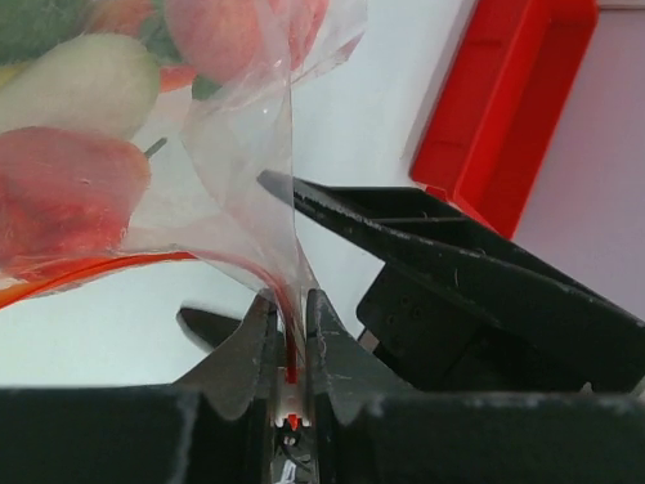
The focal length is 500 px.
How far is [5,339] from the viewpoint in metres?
0.341

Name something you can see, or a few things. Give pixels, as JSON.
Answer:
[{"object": "red-orange zip strip", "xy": [37, 278]}, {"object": "fake food", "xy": [76, 92]}]

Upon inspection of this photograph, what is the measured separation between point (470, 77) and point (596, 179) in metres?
0.319

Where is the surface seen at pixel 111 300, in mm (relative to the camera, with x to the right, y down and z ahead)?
(-171, 47, 399)

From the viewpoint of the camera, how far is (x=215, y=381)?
8.0 cm

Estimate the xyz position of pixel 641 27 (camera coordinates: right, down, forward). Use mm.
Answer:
(512, -344, 820)

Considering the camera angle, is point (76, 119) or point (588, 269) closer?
point (76, 119)

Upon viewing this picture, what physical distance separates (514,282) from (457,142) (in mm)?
528

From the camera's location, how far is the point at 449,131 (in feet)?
2.194

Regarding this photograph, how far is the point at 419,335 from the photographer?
20.7 centimetres

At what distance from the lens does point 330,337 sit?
0.103 metres

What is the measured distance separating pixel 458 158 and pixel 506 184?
0.261m

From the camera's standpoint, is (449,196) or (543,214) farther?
(543,214)

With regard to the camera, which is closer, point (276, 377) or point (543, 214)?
point (276, 377)

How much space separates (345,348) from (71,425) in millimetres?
70

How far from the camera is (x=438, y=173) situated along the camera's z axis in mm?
666

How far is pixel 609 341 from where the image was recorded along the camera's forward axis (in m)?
0.153

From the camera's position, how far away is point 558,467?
0.032 meters
